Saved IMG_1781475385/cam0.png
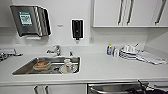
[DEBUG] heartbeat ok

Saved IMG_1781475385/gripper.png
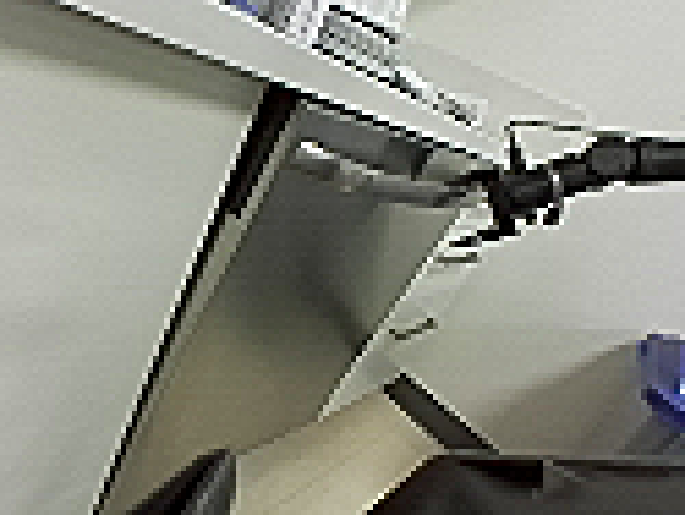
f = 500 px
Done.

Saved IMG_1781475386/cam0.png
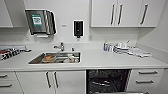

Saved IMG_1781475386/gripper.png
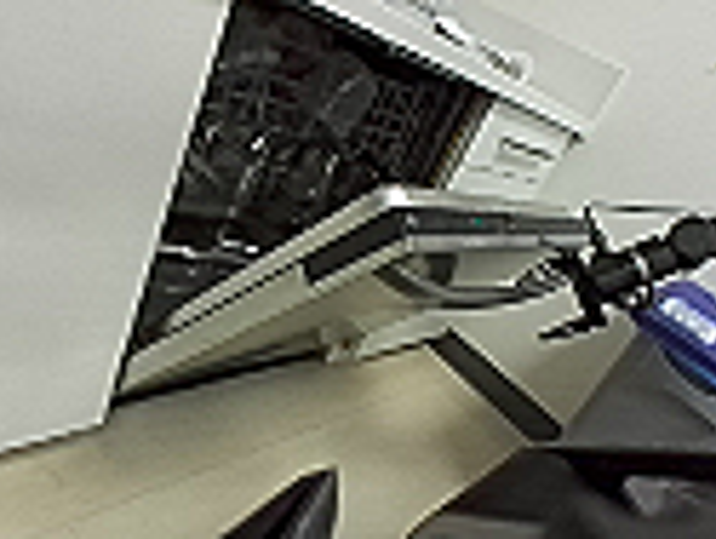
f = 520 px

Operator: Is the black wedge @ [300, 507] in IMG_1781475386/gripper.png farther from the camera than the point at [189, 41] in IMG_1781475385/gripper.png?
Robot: nope
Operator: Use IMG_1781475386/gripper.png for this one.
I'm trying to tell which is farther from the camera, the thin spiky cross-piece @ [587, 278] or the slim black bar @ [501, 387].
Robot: the slim black bar
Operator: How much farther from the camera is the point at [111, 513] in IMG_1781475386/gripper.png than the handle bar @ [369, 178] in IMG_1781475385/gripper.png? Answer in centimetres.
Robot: 37.1 cm
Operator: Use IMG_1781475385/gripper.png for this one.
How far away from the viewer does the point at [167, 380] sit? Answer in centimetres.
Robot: 59.5 cm
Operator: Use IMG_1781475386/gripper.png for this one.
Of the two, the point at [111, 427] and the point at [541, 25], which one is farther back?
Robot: the point at [541, 25]
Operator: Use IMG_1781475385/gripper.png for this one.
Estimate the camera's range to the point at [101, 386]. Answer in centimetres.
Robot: 52.4 cm
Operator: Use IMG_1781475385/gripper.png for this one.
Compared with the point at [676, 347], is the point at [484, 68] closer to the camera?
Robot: nope
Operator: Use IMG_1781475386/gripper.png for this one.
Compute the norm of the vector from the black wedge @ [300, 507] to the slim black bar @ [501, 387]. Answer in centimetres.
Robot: 167.5 cm
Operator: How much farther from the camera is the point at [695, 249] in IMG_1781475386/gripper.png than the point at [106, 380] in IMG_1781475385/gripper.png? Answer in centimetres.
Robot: 17.2 cm
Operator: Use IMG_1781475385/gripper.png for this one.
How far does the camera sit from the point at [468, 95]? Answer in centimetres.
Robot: 145.7 cm
